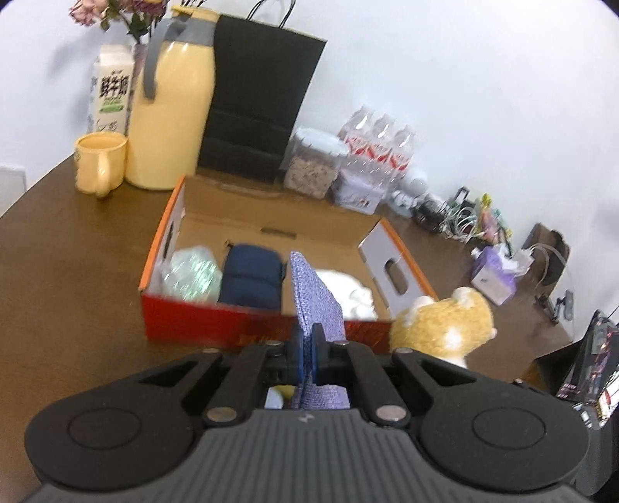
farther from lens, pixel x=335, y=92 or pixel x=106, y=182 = pixel x=335, y=92
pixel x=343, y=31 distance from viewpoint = 20 inches
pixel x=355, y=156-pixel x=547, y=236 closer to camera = pixel x=355, y=156
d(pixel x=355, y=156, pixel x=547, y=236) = 39 inches
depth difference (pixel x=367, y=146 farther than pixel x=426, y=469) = 24 inches
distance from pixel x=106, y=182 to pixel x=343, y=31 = 23 inches
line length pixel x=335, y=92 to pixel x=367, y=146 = 6 inches
